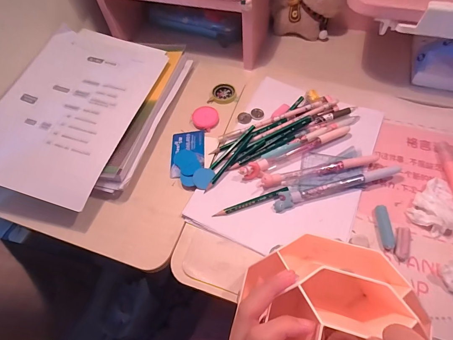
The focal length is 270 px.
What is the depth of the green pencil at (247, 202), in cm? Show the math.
Edges: (212, 216), (289, 189)
True size parallel to the image plane ≈ 11.3 cm
Size in pixels = √((289 − 212)² + (216 − 189)²) = 82 px
Depth = focal length × true size / size in pixels = 270 × 11.3 / 82 = 37.2 cm
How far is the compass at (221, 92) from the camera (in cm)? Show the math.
Edges: (210, 94), (236, 94)
True size parallel to the image plane ≈ 4.8 cm
Size in pixels = 236 − 210 = 26 px
Depth = focal length × true size / size in pixels = 270 × 4.8 / 26 = 49.8 cm
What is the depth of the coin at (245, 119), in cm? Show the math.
Edges: (237, 118), (251, 118)
True size parallel to the image plane ≈ 2.6 cm
Size in pixels = 251 − 237 = 14 px
Depth = focal length × true size / size in pixels = 270 × 2.6 / 14 = 50.1 cm
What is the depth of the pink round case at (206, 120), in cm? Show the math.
Edges: (191, 118), (219, 118)
True size parallel to the image plane ≈ 4.9 cm
Size in pixels = 219 − 191 = 28 px
Depth = focal length × true size / size in pixels = 270 × 4.9 / 28 = 47.2 cm
